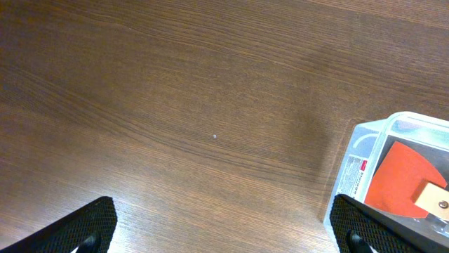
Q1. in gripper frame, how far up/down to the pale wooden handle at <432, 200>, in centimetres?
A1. down: 13.9 cm

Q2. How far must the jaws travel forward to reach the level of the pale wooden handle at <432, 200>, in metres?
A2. 0.148 m

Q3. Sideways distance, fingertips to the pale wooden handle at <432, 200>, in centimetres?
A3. right: 26.5 cm

